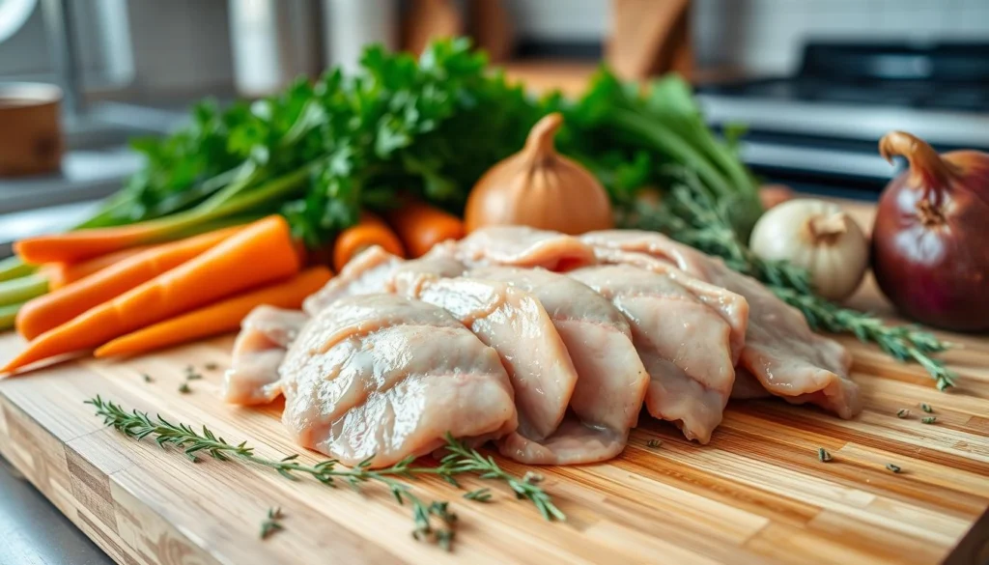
Give me the range from the camera to the brown onion at (539, 189).
A) 70.3 cm B) 142.2 cm C) 287.5 cm D) 581.2 cm
A
Please estimate how far the brown onion at (539, 189) lies from the thyme sprig at (330, 471).
A) 12.2 cm B) 24.2 cm
B
What's the camera's distance to the raw poultry meat at (531, 351)?
A) 107.3 cm B) 27.1 cm C) 53.9 cm D) 213.8 cm
C
